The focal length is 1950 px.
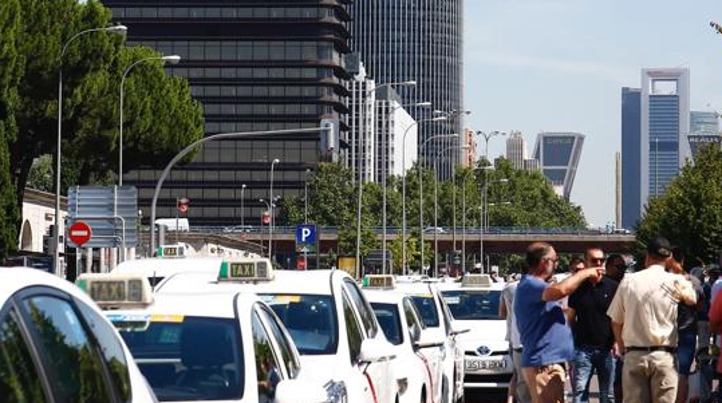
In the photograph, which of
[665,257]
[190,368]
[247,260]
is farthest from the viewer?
[665,257]

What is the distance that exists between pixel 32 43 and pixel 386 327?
2080 inches

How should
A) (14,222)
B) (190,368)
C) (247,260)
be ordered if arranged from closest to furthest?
(190,368), (247,260), (14,222)

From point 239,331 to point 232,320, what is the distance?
0.14 m

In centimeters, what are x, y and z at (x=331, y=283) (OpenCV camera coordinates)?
(-21, 58, 1378)

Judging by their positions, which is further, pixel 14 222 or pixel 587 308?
pixel 14 222

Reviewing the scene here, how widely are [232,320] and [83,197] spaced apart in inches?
1582

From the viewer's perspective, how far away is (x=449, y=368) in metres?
22.1

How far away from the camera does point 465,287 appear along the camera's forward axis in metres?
28.0

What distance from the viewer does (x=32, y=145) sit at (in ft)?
242

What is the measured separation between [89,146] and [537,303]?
215 feet

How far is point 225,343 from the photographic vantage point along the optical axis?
9.34 m

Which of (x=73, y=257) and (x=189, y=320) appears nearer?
(x=189, y=320)

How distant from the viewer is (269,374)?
30.9 feet

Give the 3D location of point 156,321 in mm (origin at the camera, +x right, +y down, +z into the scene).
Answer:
(-1011, 595, 9600)

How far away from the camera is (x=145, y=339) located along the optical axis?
31.4ft

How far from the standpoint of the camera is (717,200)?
76.7 metres

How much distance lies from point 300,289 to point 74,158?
2589 inches

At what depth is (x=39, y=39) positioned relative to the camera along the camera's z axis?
230ft

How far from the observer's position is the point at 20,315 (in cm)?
554

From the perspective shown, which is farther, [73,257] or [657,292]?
[73,257]

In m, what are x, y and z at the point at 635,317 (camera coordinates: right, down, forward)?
(2.02, 0.86, 14.42)

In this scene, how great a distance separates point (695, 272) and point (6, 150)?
1449 inches
